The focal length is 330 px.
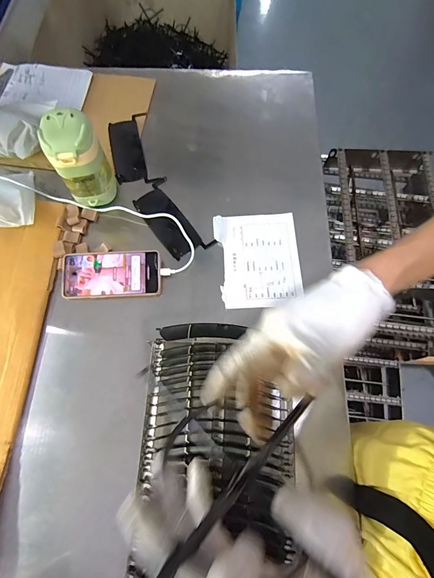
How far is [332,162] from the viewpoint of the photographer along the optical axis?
71.2 centimetres

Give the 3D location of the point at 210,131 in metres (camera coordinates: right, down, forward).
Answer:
(-0.013, -0.328, 0.688)

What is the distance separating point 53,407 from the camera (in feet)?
1.583

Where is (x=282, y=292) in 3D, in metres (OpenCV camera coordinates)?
(0.106, 0.006, 0.537)

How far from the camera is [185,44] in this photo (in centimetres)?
154.9

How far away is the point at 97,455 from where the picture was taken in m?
0.466

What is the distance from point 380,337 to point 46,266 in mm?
672

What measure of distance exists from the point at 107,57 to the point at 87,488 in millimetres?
1717

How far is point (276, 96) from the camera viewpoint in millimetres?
711

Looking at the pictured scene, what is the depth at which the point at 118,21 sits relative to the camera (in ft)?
5.169

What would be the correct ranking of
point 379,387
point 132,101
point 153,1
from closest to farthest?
1. point 132,101
2. point 379,387
3. point 153,1

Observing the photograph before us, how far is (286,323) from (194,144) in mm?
543

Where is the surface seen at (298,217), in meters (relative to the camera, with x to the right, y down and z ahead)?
(0.149, -0.132, 0.605)

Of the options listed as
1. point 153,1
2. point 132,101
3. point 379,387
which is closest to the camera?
point 132,101

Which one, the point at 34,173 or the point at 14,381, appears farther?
the point at 34,173

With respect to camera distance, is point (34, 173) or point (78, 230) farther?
point (34, 173)

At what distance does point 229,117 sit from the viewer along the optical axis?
0.703 m

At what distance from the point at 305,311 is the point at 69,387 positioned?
1.319 feet

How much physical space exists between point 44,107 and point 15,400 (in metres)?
0.547

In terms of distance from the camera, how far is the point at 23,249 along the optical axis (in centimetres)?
56.8

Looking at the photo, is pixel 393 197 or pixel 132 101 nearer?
pixel 393 197

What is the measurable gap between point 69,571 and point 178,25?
78.40 inches

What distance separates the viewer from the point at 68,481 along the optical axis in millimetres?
452
